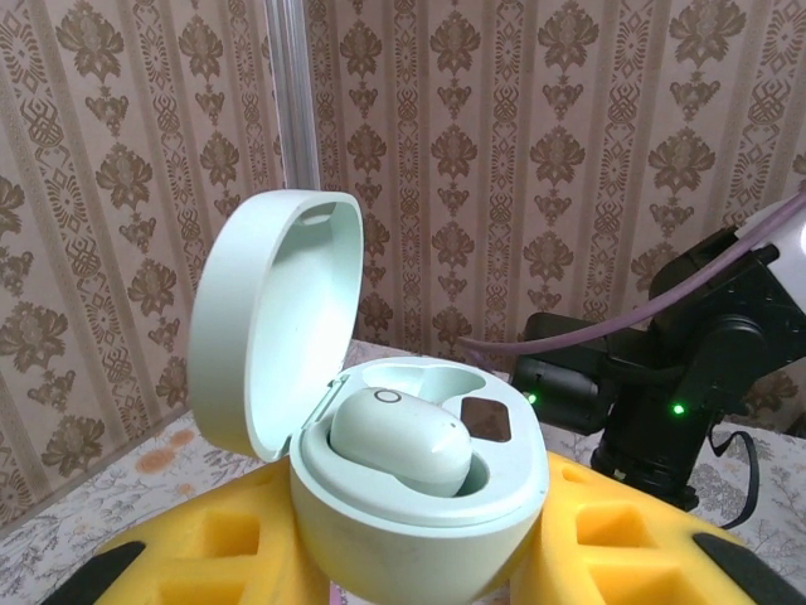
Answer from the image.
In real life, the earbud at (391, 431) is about 0.020m long.
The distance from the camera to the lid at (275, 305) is 0.089m.
